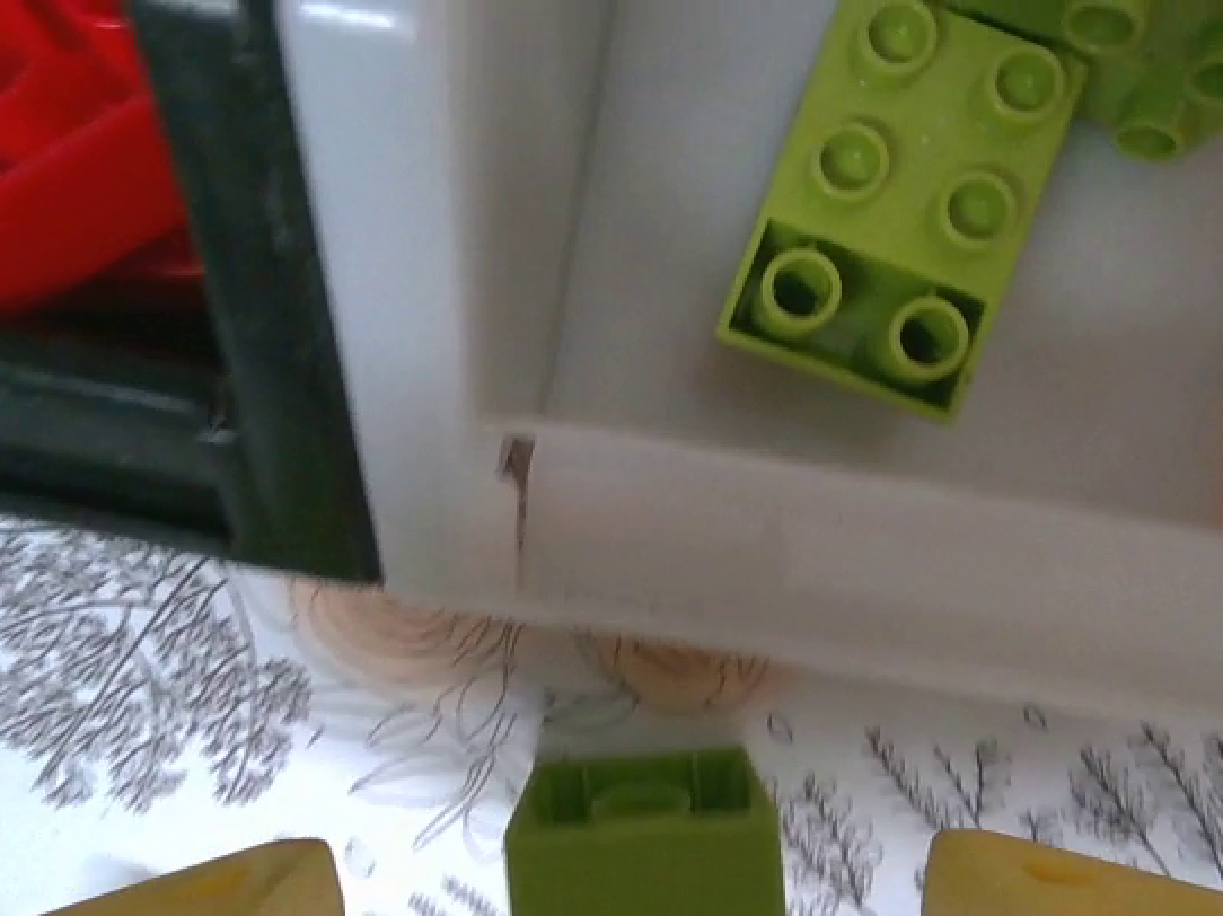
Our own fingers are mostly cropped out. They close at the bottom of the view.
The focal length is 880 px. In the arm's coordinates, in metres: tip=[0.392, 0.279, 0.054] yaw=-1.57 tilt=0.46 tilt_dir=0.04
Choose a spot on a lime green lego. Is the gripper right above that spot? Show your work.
Lime green lego: at (644, 862)
Where the gripper would land: (634, 855)
Error right in the image ≈ 0.001 m
Error up in the image ≈ 0.000 m
Image right, in the arm's axes = (cos(yaw), sin(yaw)) = (cos(-1.57), sin(-1.57)) = (0.001, -1.000)
Image up, in the arm's axes = (-sin(yaw), cos(yaw)) = (1.000, 0.001)
Move = error right × image right + error up × image up = 0.001 × (0.001, -1.000) + 0.000 × (1.000, 0.001) = (0.000, -0.001) m
Target = tip + move = (0.392, 0.279) + (0.000, -0.001) = (0.392, 0.278) m
Distance to move = √(0.000² + (-0.001)²) = 0.001 m
Lined up (within 0.02 m)? 0.001 < 0.02, so yes
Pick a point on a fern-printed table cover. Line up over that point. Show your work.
Fern-printed table cover: at (122, 711)
Where the gripper would land: (634, 855)
Error right in the image ≈ -0.077 m
Error up in the image ≈ 0.013 m
Image right, in the arm's axes = (cos(yaw), sin(yaw)) = (cos(-1.57), sin(-1.57)) = (0.001, -1.000)
Image up, in the arm's axes = (-sin(yaw), cos(yaw)) = (1.000, 0.001)
Move = error right × image right + error up × image up = -0.077 × (0.001, -1.000) + 0.013 × (1.000, 0.001) = (0.013, 0.077) m
Target = tip + move = (0.392, 0.279) + (0.013, 0.077) = (0.405, 0.356) m
Distance to move = √(0.013² + 0.077²) = 0.078 m
Lined up already (within 0.02 m)? 0.078 ≥ 0.02, so no
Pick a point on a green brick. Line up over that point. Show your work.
Green brick: at (1181, 66)
Where the gripper would land: (634, 855)
Error right in the image ≈ 0.068 m
Error up in the image ≈ 0.092 m
Image right, in the arm's axes = (cos(yaw), sin(yaw)) = (cos(-1.57), sin(-1.57)) = (0.001, -1.000)
Image up, in the arm's axes = (-sin(yaw), cos(yaw)) = (1.000, 0.001)
Move = error right × image right + error up × image up = 0.068 × (0.001, -1.000) + 0.092 × (1.000, 0.001) = (0.092, -0.068) m
Target = tip + move = (0.392, 0.279) + (0.092, -0.068) = (0.484, 0.211) m
Distance to move = √(0.092² + (-0.068)²) = 0.114 m
Lined up already (within 0.02 m)? 0.114 ≥ 0.02, so no
